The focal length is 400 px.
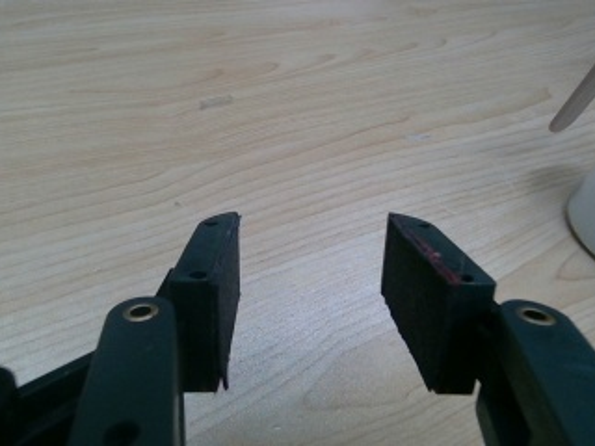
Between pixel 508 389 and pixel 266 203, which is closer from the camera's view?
pixel 508 389

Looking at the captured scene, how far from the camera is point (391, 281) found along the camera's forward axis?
0.101 m

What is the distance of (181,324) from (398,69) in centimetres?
28.9

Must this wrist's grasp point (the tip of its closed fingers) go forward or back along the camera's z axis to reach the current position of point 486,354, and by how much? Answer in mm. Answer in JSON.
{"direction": "back", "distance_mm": 40}

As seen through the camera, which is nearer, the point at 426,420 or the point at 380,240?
the point at 426,420

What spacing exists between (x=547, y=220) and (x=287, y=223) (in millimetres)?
132

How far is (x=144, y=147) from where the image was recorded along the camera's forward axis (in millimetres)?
209

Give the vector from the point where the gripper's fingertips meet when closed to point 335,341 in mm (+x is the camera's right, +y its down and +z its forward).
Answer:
(10, 36, 34)

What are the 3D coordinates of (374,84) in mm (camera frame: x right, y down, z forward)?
(54, -98, 288)

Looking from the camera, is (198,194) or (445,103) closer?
(198,194)

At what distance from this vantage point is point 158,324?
6.5 centimetres

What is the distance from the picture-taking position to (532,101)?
299 millimetres

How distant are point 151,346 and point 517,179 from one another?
0.744ft

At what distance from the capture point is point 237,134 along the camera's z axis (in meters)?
0.227

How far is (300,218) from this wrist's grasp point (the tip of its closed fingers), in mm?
75

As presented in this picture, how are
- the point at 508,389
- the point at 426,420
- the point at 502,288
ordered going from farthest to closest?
the point at 502,288 > the point at 426,420 > the point at 508,389

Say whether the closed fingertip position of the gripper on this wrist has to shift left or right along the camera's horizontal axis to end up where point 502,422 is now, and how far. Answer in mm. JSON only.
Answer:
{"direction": "right", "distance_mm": 29}

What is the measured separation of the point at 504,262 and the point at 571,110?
0.098 m

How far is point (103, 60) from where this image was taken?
10.54 inches

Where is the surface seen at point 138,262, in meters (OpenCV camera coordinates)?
(-0.064, 0.016, 0.159)

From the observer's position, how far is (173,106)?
0.239m

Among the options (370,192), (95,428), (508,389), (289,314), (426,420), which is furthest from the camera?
(370,192)

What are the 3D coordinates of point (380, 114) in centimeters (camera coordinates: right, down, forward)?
(5.2, -7.0, 26.1)

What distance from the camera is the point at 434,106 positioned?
27.5cm

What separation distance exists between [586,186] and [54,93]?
29.5 centimetres

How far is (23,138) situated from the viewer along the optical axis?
202mm

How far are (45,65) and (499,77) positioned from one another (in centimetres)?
33.0
